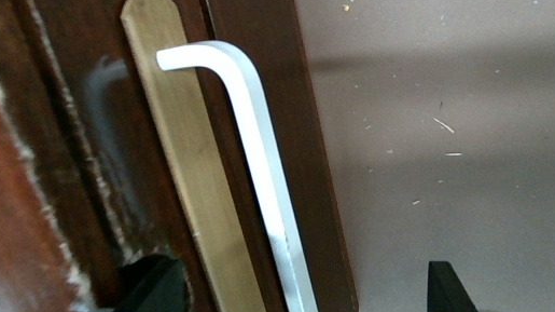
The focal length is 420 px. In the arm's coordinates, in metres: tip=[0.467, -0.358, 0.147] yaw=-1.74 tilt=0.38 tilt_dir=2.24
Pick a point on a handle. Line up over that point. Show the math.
Handle: at (254, 168)
Spot straight below the gripper: (308, 270)
Offset right in the picture: about -0.018 m
Offset up in the picture: about 0.046 m
Picture right, in the arm's axes = (cos(yaw), sin(yaw)) = (cos(-1.74), sin(-1.74)) = (-0.168, -0.986)
Picture up, in the arm's axes = (-sin(yaw), cos(yaw)) = (0.986, -0.168)
Move = offset right * picture right + offset up * picture up = -0.018 * (-0.168, -0.986) + 0.046 * (0.986, -0.168) = (0.048, 0.010) m
Goal = tip + move = (0.467, -0.358) + (0.048, 0.010) = (0.515, -0.348) m
Distance to move = sqrt(0.048^2 + 0.010^2) = 0.049 m
Already lined up (within 0.02 m)? 0.049 >= 0.02, so no
